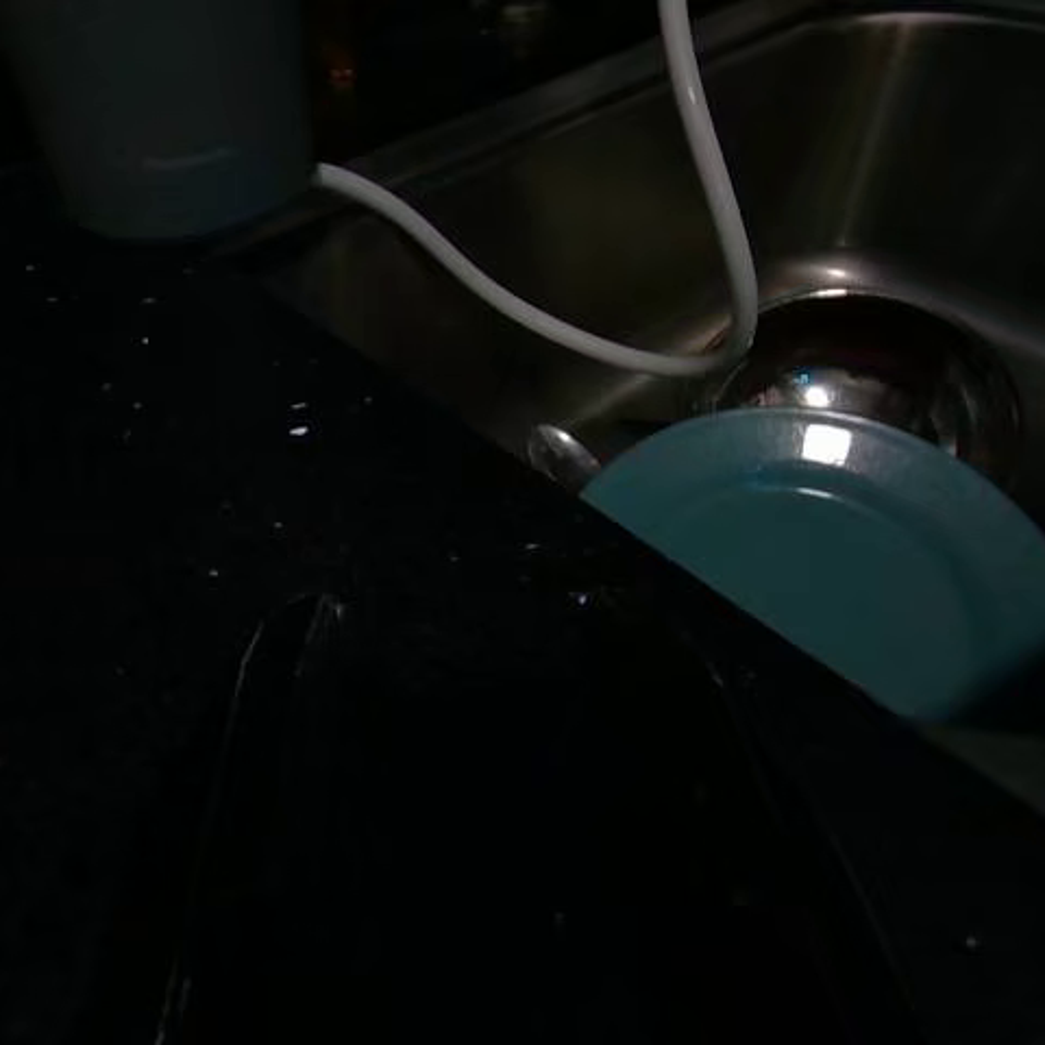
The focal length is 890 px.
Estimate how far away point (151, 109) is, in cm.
33.5
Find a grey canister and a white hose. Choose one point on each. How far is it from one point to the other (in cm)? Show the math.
Grey canister: at (166, 103), depth ≈ 33.5 cm
White hose: at (336, 179), depth ≈ 41.7 cm
Difference in the image plane ≈ 5.8 cm
Depth difference = 41.7 - 33.5 = 8.2 cm
Distance = √(difference in the image plane² + depth difference²) = √(5.8² + 8.2²) = 10.0 cm
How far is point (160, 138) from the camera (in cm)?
34.3
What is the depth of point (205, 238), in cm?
37.7
